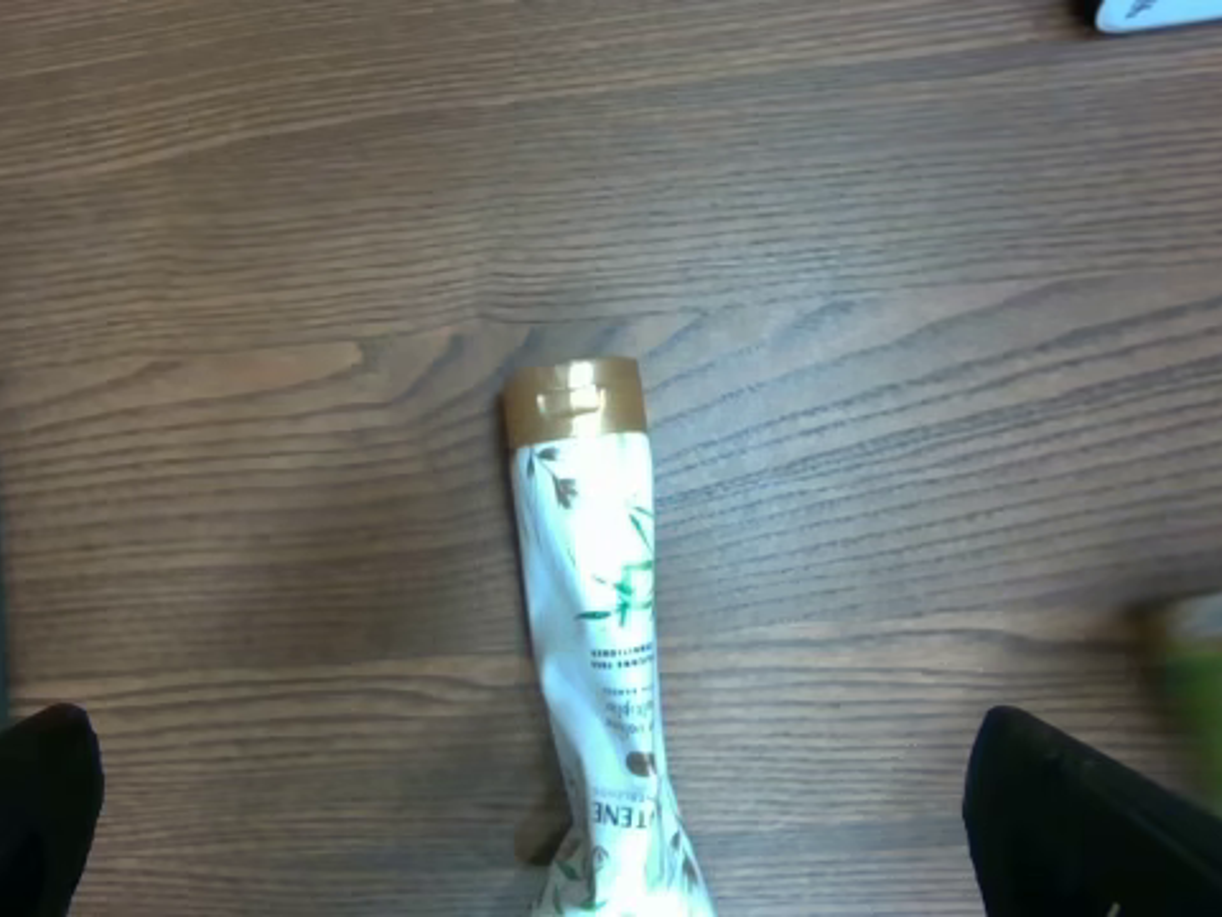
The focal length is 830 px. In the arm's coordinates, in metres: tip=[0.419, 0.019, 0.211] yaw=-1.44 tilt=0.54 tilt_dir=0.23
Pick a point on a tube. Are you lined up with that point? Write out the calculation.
Tube: at (625, 869)
Going straight down, the gripper lands at: (549, 610)
Error right in the picture ≈ 0.023 m
Error up in the picture ≈ -0.077 m
Picture right, in the arm's axes = (cos(yaw), sin(yaw)) = (cos(-1.44), sin(-1.44)) = (0.130, -0.991)
Picture up, in the arm's axes = (-sin(yaw), cos(yaw)) = (0.991, 0.130)
Move = error right * picture right + error up * picture up = 0.023 * (0.130, -0.991) + (-0.077) * (0.991, 0.130) = (-0.073, -0.033) m
Goal = tip + move = (0.419, 0.019) + (-0.073, -0.033) = (0.346, -0.014) m
Length of the move = sqrt((-0.073)^2 + (-0.033)^2) = 0.080 m
Lined up (within 0.02 m)? 0.080 >= 0.02, so no
